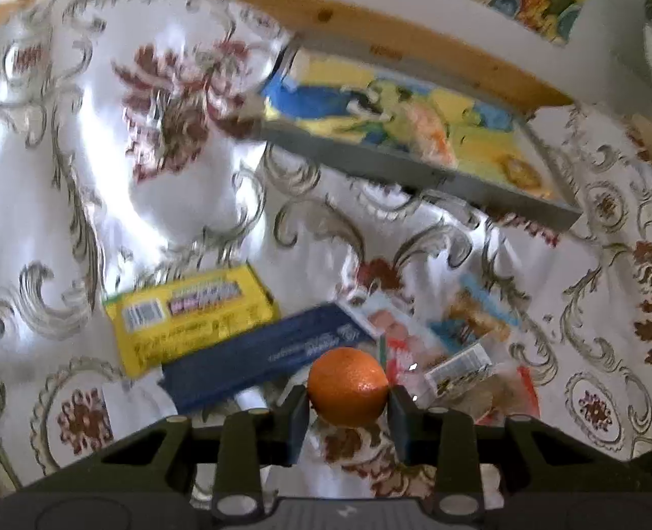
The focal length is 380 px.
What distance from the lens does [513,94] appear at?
540 millimetres

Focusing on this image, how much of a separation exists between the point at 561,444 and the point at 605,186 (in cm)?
49.5

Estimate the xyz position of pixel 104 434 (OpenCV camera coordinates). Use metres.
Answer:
(-0.120, 0.086, 0.160)

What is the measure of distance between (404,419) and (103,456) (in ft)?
0.277

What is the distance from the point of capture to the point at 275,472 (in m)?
0.183

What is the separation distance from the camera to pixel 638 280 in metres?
0.335

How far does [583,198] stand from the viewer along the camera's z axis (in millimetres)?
414

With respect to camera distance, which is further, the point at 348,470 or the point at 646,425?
the point at 646,425

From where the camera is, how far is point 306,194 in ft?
0.889

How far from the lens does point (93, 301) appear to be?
207 mm

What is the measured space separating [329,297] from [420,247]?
79 mm

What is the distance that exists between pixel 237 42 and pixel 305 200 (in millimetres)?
216

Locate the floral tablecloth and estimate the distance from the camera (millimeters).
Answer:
[91,164], 219 millimeters

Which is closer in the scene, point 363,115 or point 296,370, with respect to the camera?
point 296,370

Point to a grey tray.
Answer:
[412, 167]

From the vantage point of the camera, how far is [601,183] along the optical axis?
414 millimetres

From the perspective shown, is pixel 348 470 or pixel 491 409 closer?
pixel 348 470

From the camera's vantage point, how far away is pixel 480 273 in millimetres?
313

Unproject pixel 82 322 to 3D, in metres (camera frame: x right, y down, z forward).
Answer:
(-0.154, 0.032, 0.200)
